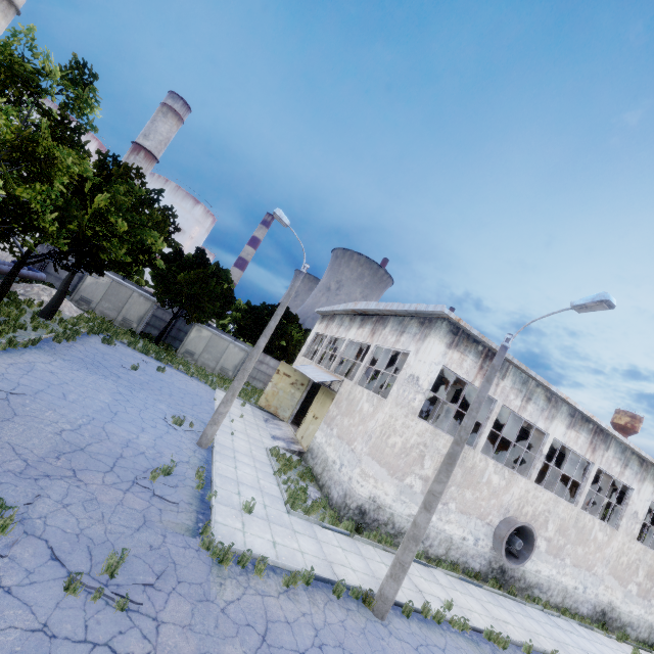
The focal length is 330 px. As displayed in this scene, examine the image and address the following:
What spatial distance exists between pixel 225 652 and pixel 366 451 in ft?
31.1

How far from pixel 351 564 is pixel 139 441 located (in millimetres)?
8292

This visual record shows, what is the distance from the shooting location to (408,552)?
363 inches

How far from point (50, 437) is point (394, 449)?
11.9 metres

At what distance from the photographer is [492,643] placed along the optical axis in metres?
10.9

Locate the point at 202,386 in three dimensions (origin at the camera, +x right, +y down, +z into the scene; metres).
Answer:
(-8.93, 4.30, 23.52)

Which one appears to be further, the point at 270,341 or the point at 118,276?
the point at 270,341

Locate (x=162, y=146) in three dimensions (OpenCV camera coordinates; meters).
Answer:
(-36.14, -39.75, 72.06)

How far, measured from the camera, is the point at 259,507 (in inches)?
446

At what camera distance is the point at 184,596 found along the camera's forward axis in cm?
645

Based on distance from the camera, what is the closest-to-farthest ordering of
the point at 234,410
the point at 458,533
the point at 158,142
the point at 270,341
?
the point at 458,533 → the point at 234,410 → the point at 270,341 → the point at 158,142

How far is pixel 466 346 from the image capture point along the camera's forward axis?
1511 cm

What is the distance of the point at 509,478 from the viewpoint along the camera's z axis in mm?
16312

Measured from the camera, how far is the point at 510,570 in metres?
16.6

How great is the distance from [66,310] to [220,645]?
24.5 meters

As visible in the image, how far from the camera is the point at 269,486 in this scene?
43.8 feet

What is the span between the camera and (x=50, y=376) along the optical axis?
1238cm

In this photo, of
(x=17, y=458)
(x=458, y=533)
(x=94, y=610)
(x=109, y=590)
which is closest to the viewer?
(x=94, y=610)

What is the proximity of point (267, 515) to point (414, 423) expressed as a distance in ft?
23.2

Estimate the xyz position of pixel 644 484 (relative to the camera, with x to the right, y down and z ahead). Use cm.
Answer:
(1919, 955, 1978)

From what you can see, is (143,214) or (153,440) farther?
(143,214)

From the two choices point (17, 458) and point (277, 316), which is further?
point (277, 316)

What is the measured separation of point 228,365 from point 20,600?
25.9 metres
